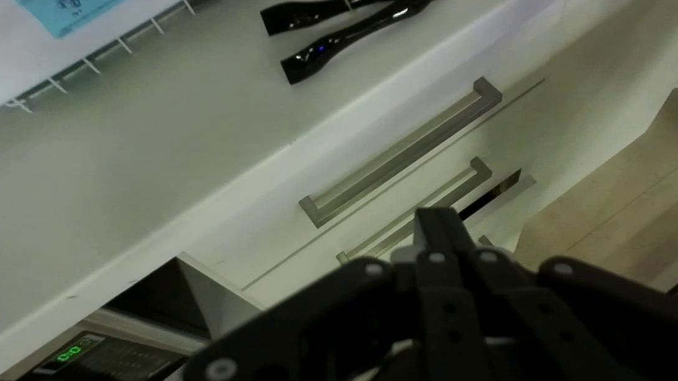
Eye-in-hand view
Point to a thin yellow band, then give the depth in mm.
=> thin yellow band not visible
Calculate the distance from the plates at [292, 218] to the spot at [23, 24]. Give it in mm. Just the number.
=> not found
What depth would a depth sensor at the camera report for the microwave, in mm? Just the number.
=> 564
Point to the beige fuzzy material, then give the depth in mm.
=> no beige fuzzy material in this image
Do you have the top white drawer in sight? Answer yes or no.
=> yes
